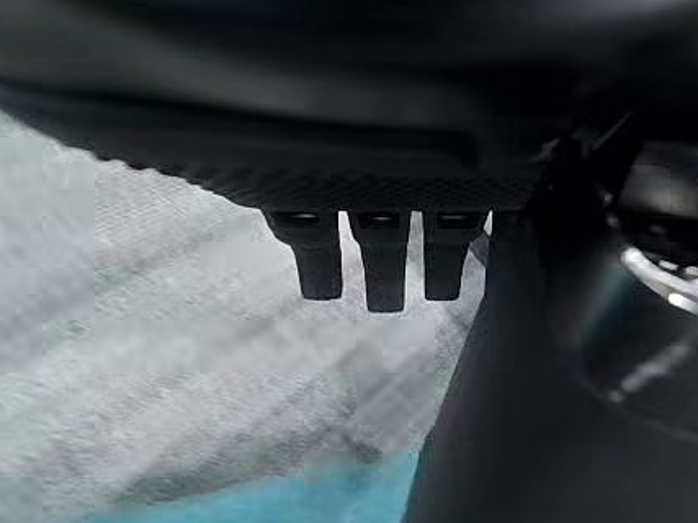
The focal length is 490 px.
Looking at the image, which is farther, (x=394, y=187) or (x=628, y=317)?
(x=394, y=187)

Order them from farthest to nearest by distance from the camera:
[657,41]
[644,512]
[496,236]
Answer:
1. [496,236]
2. [644,512]
3. [657,41]

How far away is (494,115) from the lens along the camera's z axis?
0.059 meters

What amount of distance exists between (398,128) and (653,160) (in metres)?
0.034

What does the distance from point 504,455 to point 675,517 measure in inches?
1.04

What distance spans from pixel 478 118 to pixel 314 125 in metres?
0.021

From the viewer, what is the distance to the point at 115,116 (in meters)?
0.067

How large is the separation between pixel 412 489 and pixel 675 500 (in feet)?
0.184

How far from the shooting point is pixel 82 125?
6.9 cm

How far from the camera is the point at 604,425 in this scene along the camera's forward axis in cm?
6.6

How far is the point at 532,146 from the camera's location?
6.5 centimetres

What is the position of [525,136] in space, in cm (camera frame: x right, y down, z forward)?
(2.3, -1.7, 6.2)

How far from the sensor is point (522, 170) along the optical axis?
0.073 metres

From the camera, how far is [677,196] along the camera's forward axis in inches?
2.39

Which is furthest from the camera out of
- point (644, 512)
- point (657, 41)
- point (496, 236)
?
point (496, 236)

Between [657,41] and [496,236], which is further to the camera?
[496,236]

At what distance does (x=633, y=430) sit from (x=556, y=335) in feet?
0.055

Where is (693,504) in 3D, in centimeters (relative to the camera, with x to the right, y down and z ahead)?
(5.0, 3.5, 6.5)

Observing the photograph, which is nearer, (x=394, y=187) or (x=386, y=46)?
(x=386, y=46)

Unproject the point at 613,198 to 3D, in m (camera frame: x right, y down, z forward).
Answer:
(0.037, -0.009, 0.065)

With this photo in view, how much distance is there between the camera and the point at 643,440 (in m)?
0.064

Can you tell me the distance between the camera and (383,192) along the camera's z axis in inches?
3.32
